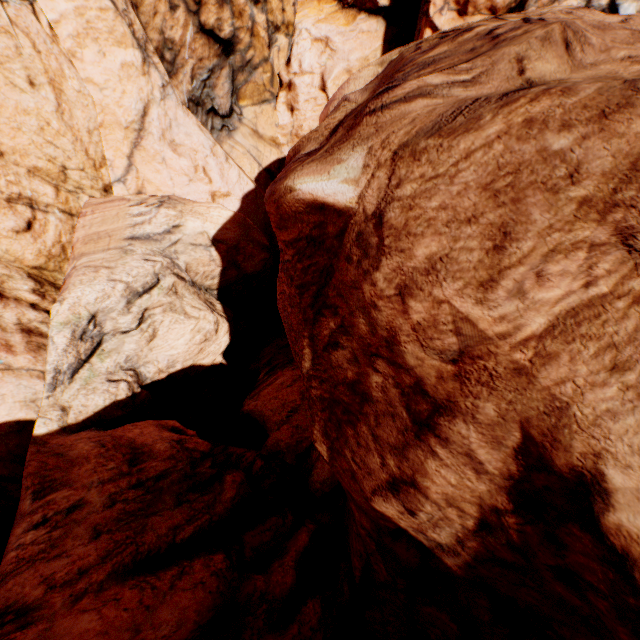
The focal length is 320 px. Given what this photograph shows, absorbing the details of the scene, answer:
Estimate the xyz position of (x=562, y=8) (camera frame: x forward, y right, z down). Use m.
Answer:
(8.05, 6.10, -7.83)

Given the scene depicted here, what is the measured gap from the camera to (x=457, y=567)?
18.2ft

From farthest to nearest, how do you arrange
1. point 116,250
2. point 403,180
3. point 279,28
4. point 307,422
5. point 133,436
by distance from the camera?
point 279,28 → point 307,422 → point 116,250 → point 133,436 → point 403,180

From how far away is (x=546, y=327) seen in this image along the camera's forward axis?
140 inches

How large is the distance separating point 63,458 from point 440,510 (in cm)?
878

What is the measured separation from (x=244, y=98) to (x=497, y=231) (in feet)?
85.8

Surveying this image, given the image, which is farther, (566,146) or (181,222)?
(181,222)

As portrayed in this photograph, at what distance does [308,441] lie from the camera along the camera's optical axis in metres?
13.4

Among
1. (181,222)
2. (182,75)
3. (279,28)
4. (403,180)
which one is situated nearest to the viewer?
(403,180)

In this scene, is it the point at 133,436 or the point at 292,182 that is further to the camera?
the point at 133,436

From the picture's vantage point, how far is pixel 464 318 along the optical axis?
3.91 meters

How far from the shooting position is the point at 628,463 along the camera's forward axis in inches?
126

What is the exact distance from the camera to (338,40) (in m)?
22.4

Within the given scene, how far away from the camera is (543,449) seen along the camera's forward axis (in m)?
3.69

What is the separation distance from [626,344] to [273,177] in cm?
2531

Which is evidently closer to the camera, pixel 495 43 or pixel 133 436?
pixel 495 43

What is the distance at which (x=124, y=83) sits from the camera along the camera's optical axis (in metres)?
13.9

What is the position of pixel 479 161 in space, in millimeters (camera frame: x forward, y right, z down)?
(4129, 2058, -2045)

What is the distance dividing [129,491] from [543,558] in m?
8.53

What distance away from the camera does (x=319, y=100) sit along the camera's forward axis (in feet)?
76.8

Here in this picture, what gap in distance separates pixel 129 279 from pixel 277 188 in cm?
728

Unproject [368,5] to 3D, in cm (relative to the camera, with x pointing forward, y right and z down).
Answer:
(2119, 321, -2082)

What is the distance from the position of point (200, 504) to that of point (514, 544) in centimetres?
742
